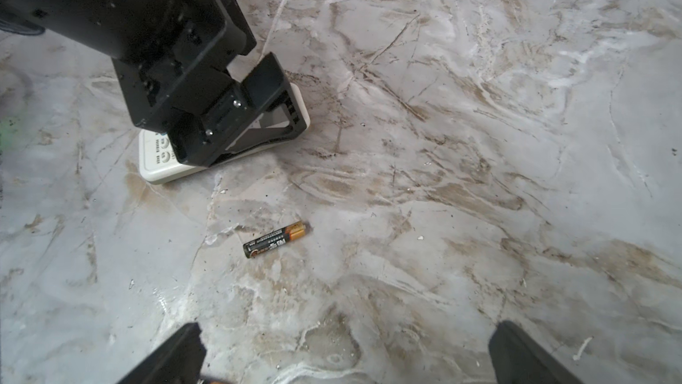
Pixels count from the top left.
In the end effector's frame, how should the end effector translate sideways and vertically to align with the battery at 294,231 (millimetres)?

Move 36 mm to the left and 46 mm down.

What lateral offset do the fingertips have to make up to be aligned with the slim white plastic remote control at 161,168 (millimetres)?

Roughly 137 mm to the left.

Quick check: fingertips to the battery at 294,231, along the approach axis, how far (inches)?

4.3 in more.

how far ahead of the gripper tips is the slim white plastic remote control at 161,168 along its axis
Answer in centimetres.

Looks like 14.0 cm.

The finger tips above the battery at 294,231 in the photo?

No.

